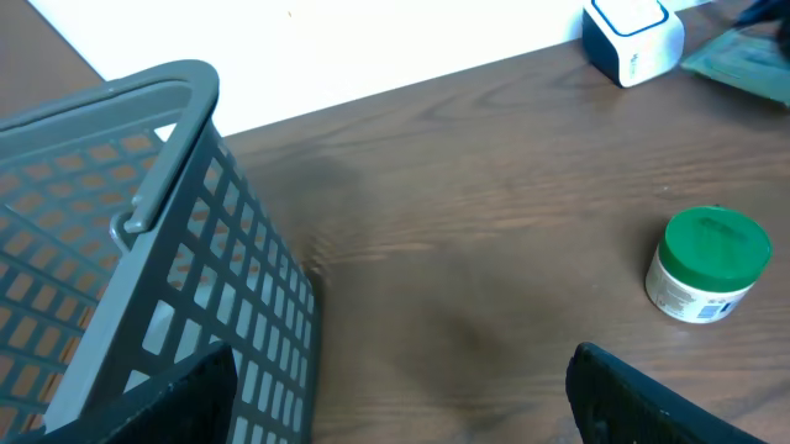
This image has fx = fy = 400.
Question: My fingers vs the green-lidded white jar: how far apart, left to right? Roughly is fine.
Answer: 23 centimeters right

Question: Going 19 centimeters along the direction the fingers point: short of the basket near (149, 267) still?
Answer: no

Question: Compute the lateral displacement of the basket from the center of the fingertips. Roughly is fine.
Answer: 11 centimeters left

